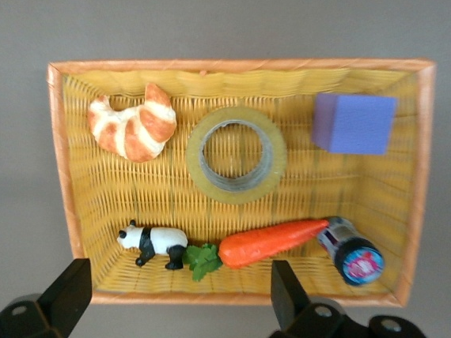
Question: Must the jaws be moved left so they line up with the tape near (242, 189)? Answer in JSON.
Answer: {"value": false}

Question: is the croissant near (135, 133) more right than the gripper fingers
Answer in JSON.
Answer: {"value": false}

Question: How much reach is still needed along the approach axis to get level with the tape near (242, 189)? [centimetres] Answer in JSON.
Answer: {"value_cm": 19.1}

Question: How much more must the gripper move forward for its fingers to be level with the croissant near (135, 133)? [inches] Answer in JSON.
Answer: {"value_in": 7.1}

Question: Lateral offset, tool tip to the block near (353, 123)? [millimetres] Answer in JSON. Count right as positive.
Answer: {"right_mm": 169}

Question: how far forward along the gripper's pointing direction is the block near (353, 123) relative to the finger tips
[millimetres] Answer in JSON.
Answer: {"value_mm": 161}

